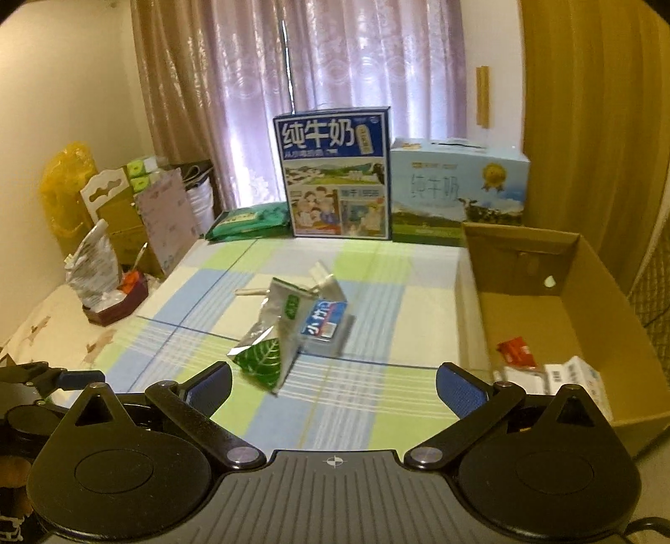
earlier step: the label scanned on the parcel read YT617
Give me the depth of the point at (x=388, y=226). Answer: 63.6 centimetres
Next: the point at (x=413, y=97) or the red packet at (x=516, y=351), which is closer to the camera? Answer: The red packet at (x=516, y=351)
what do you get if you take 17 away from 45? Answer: 45 minus 17 is 28.
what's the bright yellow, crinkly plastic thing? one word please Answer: bag
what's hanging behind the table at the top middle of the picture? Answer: a shiny pinkish curtain
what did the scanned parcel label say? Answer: YT617
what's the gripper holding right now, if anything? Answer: nothing, it's empty
